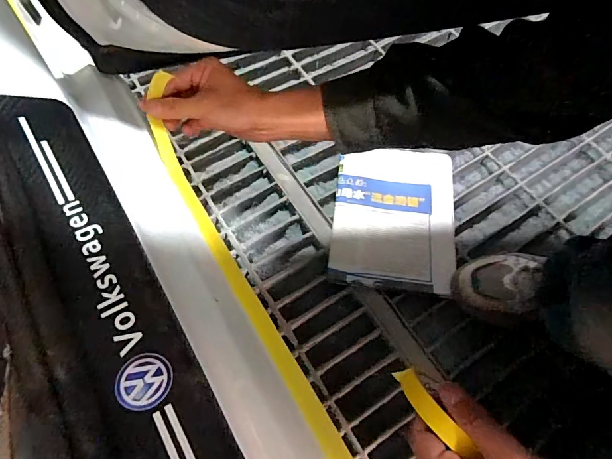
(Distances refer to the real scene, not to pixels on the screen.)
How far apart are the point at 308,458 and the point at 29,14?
504mm

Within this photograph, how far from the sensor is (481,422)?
0.25 metres

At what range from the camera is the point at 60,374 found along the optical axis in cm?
20.0

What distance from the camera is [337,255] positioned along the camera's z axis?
0.62 meters

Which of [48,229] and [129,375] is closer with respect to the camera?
[129,375]

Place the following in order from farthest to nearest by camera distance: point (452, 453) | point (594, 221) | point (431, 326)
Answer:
1. point (594, 221)
2. point (431, 326)
3. point (452, 453)

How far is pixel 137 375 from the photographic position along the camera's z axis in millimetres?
221

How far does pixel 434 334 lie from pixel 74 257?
498mm

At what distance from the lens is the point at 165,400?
215mm

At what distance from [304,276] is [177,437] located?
0.43 m

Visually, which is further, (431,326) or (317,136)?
(431,326)

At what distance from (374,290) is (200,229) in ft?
1.12

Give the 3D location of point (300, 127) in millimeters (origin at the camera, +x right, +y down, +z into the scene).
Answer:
(-6, -106, 398)

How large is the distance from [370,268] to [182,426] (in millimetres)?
441

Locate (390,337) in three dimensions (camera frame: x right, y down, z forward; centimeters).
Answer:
(12.8, 16.4, 57.9)

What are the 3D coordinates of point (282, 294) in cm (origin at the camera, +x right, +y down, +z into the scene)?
(-3.7, 10.4, 61.2)

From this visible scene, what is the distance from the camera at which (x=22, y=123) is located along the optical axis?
0.30 metres

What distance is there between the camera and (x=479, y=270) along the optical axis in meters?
0.57

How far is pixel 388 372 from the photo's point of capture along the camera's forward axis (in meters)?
0.56

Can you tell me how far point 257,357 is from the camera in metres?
0.28

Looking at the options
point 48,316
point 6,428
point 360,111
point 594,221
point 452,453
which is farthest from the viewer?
point 594,221

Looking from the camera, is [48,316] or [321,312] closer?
[48,316]

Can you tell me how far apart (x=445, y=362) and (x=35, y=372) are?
51.7 cm
